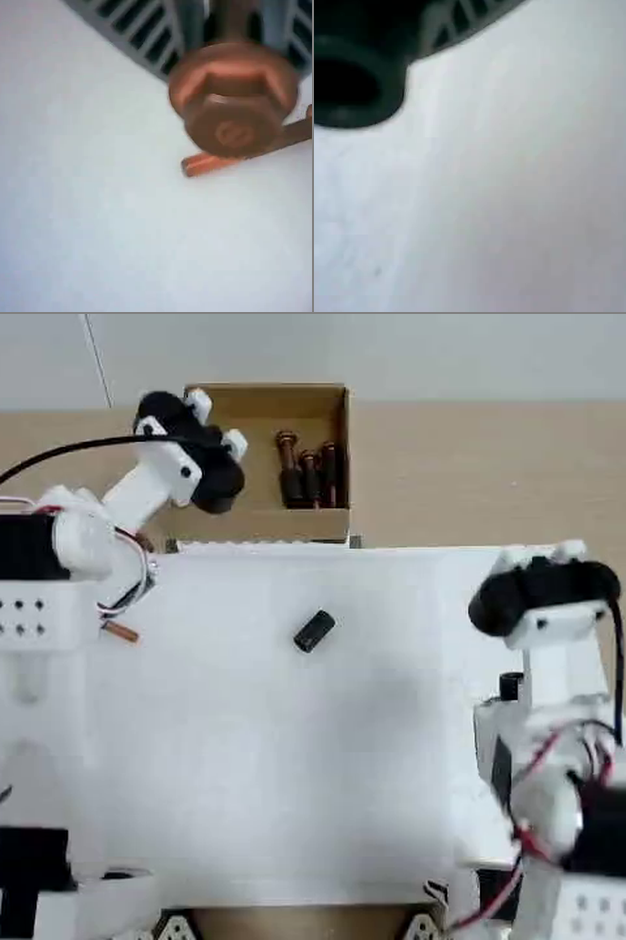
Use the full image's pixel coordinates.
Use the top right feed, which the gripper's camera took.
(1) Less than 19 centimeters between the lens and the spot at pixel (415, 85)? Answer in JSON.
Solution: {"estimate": false}
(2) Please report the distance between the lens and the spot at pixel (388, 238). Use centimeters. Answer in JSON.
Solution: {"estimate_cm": 26.2}
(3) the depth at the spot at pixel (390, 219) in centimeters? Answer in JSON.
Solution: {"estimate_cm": 26.4}
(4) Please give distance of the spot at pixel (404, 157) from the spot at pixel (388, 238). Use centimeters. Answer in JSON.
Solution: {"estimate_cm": 6.2}
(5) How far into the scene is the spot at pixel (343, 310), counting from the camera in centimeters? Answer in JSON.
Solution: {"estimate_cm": 25.7}
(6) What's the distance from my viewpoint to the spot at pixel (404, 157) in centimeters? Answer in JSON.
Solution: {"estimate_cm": 27.0}
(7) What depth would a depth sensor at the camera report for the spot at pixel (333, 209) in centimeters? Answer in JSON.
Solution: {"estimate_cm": 26.8}
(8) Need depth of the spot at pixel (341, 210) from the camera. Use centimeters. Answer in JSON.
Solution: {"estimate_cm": 26.7}
